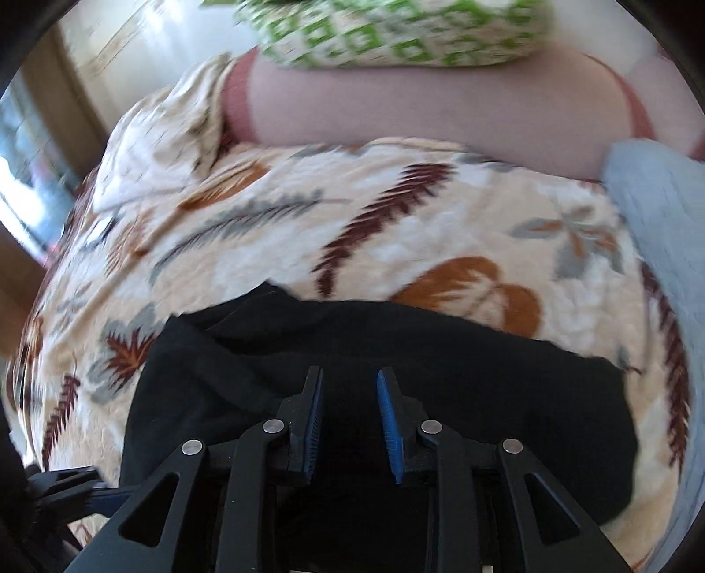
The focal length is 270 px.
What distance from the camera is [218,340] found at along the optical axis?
18.2cm

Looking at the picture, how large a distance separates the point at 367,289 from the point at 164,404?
0.179m

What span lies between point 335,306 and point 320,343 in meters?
0.028

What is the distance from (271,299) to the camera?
0.648 feet

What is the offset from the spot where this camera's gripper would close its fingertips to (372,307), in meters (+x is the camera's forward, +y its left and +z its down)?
(0.048, -0.015, -0.034)

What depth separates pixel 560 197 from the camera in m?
0.248

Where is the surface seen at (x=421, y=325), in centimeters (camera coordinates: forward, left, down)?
(16.5, -4.6, 1.3)

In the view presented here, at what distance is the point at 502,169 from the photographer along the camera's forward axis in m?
0.288

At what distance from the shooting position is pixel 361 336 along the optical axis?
0.167m

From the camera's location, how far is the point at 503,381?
13.7cm

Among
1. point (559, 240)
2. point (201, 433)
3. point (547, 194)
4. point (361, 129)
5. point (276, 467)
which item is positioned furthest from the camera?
point (361, 129)

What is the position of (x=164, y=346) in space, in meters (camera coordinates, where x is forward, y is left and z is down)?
(0.171, 0.139, 0.032)

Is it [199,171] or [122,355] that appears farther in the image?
[199,171]

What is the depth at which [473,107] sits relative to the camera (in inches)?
10.48

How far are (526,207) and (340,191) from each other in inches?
8.53

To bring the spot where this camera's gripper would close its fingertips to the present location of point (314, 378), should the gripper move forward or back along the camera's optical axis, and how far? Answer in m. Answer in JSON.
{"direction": "back", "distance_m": 0.026}

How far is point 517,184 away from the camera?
26.6 cm

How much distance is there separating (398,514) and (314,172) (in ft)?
1.205

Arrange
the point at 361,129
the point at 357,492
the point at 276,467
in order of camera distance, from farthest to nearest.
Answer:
the point at 361,129, the point at 357,492, the point at 276,467

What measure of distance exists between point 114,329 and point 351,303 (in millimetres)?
303

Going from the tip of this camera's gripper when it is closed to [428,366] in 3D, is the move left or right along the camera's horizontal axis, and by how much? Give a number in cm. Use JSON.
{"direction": "right", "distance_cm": 4.5}

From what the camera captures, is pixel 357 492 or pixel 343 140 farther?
pixel 343 140

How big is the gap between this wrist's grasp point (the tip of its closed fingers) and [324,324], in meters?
0.054

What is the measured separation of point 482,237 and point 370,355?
0.534 feet

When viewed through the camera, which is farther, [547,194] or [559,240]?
[547,194]

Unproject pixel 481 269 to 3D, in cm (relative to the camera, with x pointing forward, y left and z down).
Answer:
(21.2, -11.4, -3.0)

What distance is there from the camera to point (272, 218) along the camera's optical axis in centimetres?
28.7
